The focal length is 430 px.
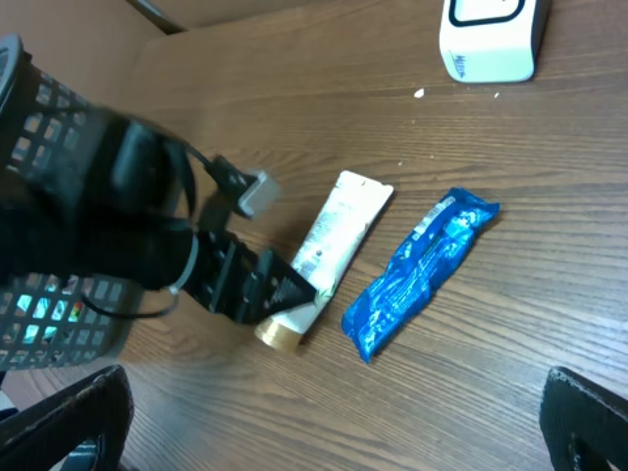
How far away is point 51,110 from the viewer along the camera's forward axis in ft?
1.755

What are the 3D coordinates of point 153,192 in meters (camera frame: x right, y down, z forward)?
(-0.119, -0.032, 0.320)

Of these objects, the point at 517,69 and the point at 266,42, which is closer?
the point at 517,69

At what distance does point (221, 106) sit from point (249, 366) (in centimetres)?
43.7

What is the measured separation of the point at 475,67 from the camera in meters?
0.428

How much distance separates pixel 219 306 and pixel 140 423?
35.8 cm

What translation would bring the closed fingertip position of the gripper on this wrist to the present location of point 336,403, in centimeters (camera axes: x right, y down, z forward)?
(2.0, 13.8, 34.0)

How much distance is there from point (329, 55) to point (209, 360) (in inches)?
17.80

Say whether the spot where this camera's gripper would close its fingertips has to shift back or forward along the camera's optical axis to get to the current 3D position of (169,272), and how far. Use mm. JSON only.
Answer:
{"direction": "forward", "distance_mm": 257}

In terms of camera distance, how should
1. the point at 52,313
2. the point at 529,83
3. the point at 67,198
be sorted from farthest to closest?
the point at 52,313, the point at 529,83, the point at 67,198

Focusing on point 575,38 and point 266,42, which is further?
point 266,42

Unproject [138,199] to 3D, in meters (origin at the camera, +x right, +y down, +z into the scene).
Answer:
(-0.126, -0.026, 0.311)

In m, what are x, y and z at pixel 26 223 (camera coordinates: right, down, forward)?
(-0.179, -0.008, 0.272)

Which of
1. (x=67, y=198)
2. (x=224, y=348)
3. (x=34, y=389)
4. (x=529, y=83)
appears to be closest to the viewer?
(x=67, y=198)

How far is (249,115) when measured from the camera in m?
0.672

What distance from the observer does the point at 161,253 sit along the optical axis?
1.128 ft

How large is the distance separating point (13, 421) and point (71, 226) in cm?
25.2

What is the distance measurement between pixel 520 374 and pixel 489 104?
0.270 meters

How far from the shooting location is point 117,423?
0.093 metres

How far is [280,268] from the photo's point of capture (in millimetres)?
379

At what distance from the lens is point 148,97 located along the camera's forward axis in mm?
900

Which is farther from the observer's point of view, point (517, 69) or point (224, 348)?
point (224, 348)

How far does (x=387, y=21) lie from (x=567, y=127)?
0.953 ft

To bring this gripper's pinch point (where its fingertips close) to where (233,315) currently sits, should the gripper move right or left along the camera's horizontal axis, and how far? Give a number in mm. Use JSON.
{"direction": "left", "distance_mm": 72}

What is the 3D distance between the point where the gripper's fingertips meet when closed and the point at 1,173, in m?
0.301

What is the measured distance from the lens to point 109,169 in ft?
0.978

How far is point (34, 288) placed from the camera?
0.563m
